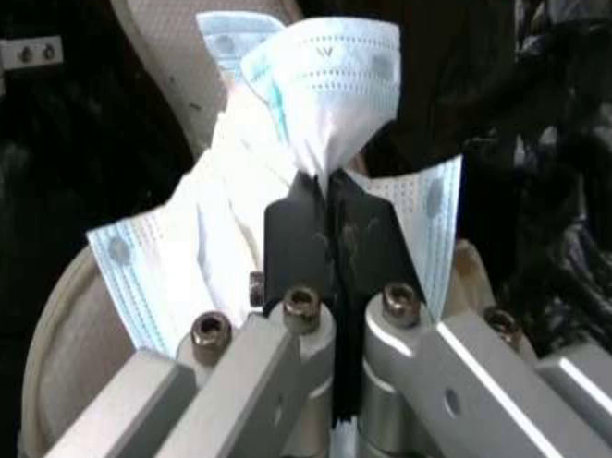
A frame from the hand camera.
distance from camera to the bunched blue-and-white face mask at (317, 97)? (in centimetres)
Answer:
13.6 cm
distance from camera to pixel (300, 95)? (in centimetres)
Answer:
13.8 cm
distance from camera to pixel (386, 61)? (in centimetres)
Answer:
13.9 cm
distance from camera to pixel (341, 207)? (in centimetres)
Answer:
12.2 cm
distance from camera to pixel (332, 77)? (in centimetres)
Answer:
13.6 cm
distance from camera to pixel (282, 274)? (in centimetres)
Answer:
10.3 cm
